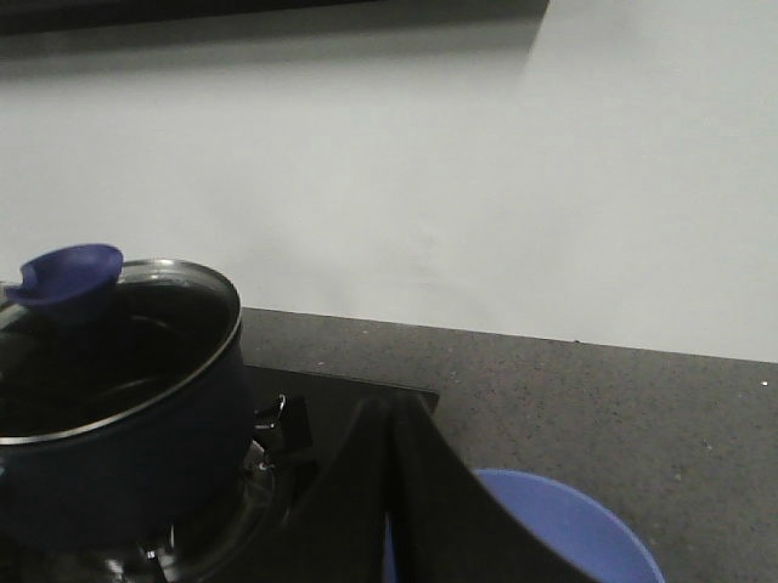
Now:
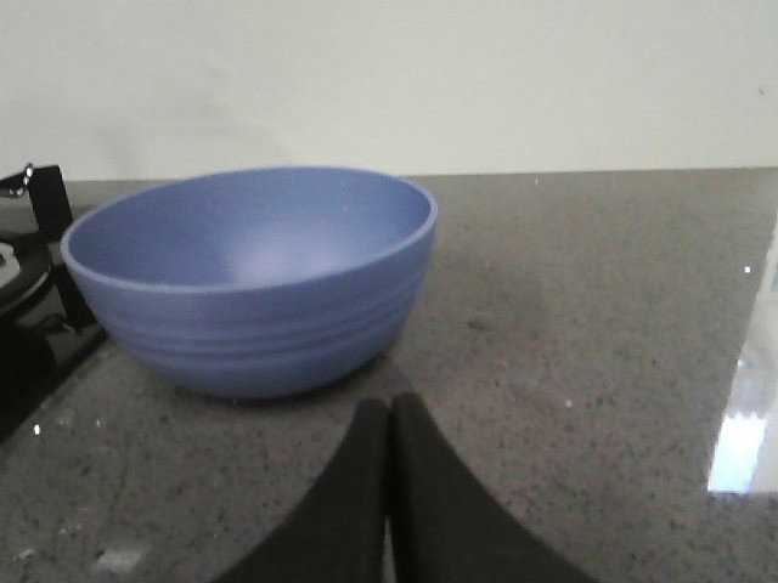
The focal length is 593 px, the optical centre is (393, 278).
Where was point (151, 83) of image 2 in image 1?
[368, 243]
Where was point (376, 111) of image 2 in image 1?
[585, 283]
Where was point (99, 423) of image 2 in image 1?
out of view
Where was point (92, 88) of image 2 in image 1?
[317, 243]
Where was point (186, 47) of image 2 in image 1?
[402, 217]
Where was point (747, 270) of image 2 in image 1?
out of view
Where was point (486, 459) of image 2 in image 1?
out of view
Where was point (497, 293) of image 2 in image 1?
out of view
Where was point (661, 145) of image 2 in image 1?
out of view
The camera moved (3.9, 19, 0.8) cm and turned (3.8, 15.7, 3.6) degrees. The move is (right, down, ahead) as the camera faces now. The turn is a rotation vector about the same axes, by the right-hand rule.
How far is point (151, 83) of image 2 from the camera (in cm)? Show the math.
In image 1: (368, 243)
Lens distortion: small
Corrected for the turn = (368, 243) rotated by (-3.8, -15.7, -3.6) degrees = (198, 289)
Disparity in y = 289 − 83 = 206 px
Pixels from centre = 289 − 278 = 11 px
Depth = (focal length × move down − pixels from centre × move ahead) / disparity = (593 × 19 − 11 × 0.8) / 206 = (11267 − 8.8) / 206 = 11258.2 / 206 = 54.7 cm
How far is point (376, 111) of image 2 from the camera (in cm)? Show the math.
In image 1: (585, 283)
Lens distortion: small
Corrected for the turn = (585, 283) rotated by (-3.8, -15.7, -3.6) degrees = (418, 315)
Disparity in y = 315 − 111 = 204 px
Pixels from centre = 315 − 278 = 37 px
Depth = (focal length × move down − pixels from centre × move ahead) / disparity = (593 × 19 − 37 × 0.8) / 204 = (11267 − 29.6) / 204 = 11237.4 / 204 = 55.1 cm
